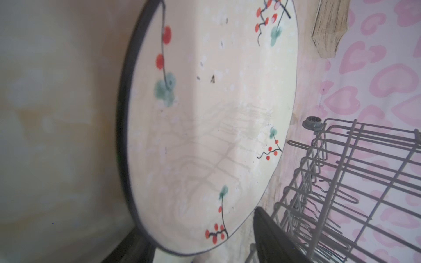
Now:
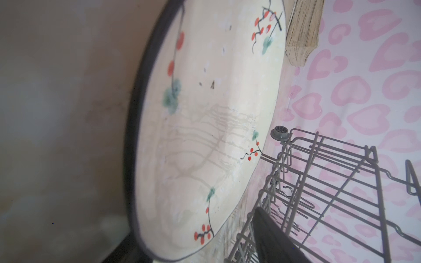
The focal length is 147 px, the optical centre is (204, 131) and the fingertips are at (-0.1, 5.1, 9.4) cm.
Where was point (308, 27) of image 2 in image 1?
[336, 14]
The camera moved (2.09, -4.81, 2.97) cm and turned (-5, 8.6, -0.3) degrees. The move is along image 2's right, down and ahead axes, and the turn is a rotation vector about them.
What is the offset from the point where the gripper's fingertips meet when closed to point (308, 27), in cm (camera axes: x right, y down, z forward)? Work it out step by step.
Match in image 1: (336, 14)
Lens distortion: small, but non-square pixels can throw off triangulation
Estimated depth ≈ 20.8 cm
Right of the camera ≈ 14.7 cm
Down from the camera ≈ -13.8 cm
From the fingertips = (right, down, depth) - fingertips = (14.7, -13.8, 20.8) - (-0.1, 5.1, 9.4) = (14.8, -18.9, 11.4) cm
Would closing now pinch that exact spot? no
